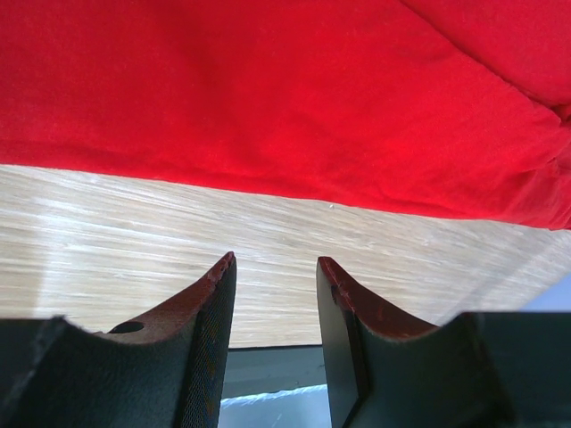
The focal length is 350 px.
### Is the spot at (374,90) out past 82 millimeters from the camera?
yes

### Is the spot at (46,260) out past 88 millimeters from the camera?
yes

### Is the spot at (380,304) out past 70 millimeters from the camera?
yes

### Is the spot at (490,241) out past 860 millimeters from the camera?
no

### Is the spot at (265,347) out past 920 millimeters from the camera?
no

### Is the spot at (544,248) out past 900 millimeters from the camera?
no

